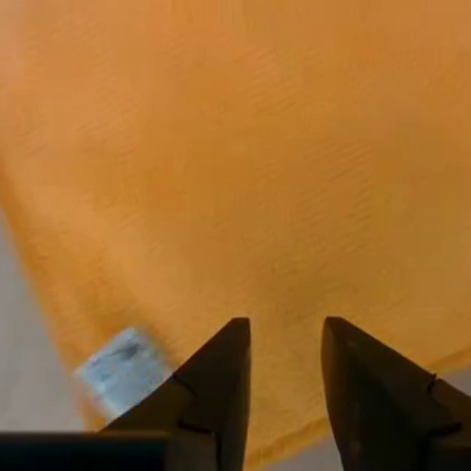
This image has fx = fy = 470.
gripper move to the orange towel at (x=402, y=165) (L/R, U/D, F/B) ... Right 3 centimeters / up 4 centimeters / forward 3 centimeters
